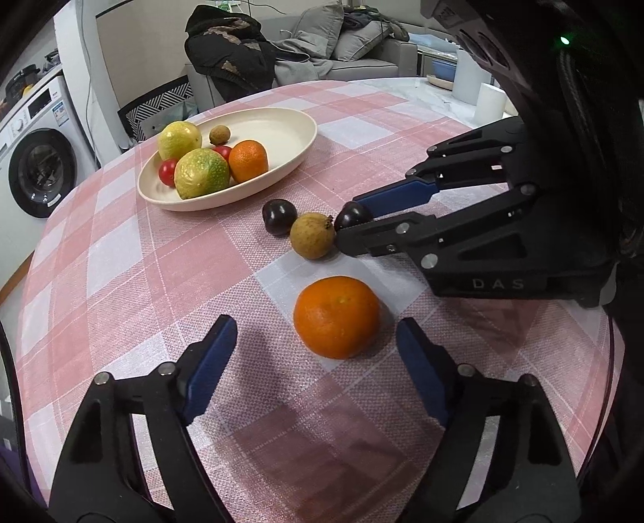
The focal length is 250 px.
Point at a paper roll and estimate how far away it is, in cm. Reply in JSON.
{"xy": [490, 104], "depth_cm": 45.1}
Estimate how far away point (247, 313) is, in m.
0.135
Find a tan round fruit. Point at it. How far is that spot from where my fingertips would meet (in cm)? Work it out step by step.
Where the fingertips would meet: pixel (315, 317), depth: about 13.1 cm
Tan round fruit: pixel (312, 231), depth: about 14.0 cm
Forward = object depth - fingertip depth = 14.0 - 13.1 = 0.9 cm
Right of the fingertips: about -0.2 cm
Down from the fingertips: about -4.7 cm
Distance = sqrt(forward^2 + right^2 + down^2) = sqrt(0.9^2 + (-0.2)^2 + (-4.7)^2) = 4.8 cm
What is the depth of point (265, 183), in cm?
18.2
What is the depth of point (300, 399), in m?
0.104
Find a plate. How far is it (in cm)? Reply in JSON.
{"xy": [287, 133], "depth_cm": 26.6}
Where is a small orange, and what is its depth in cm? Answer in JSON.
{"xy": [336, 315], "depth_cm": 10.0}
